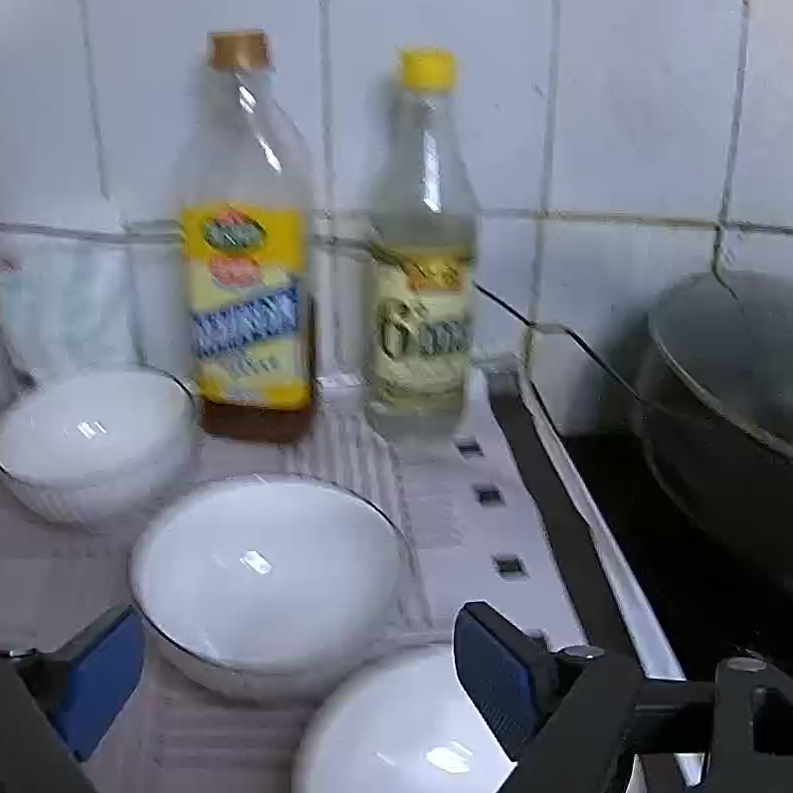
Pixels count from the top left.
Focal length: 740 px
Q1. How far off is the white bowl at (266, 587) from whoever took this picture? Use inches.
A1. 14.2

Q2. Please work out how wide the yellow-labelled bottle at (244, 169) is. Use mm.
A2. 75

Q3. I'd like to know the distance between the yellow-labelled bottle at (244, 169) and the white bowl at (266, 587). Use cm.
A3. 23.5

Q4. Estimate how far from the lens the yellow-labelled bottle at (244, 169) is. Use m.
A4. 0.407

